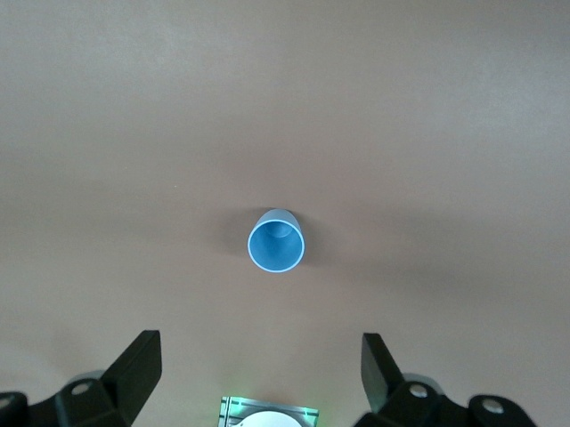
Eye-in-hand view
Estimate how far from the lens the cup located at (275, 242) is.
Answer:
563 millimetres.
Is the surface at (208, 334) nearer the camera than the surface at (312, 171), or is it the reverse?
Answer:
The surface at (312, 171).
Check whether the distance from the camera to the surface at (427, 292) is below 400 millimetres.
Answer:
No.
